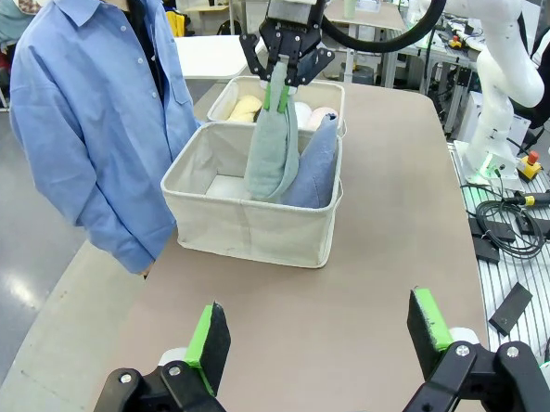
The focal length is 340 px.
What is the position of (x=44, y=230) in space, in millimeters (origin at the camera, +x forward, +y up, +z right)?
(1861, -158, -1524)

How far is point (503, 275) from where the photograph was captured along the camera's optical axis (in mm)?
702

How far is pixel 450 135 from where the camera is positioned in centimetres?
254.1

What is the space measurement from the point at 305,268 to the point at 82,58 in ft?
1.81

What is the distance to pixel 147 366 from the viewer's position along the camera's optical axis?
17.42 inches

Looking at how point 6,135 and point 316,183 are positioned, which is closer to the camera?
point 316,183

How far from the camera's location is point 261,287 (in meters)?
0.55

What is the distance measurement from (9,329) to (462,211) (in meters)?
2.09

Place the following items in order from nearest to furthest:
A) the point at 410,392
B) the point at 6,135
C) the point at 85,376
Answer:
the point at 410,392, the point at 85,376, the point at 6,135

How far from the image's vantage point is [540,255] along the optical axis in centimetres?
73.1

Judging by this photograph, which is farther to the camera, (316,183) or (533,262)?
(533,262)

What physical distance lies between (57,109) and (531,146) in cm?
343.2

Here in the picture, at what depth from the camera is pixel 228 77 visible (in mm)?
1225

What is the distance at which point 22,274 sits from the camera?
1.60 m

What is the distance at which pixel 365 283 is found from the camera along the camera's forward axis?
54.7 centimetres

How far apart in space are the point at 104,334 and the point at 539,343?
1635 mm

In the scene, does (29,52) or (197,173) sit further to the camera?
(197,173)

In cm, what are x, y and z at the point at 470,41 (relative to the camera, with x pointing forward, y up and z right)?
(196.2, 121.4, 142.6)

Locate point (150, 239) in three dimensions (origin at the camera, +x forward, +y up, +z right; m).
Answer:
(0.766, -0.080, -0.298)

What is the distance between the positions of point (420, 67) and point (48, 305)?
3466 mm

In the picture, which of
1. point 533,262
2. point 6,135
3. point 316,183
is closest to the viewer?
point 316,183

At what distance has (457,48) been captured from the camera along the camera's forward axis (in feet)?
6.91

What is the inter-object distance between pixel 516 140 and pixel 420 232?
2054 millimetres
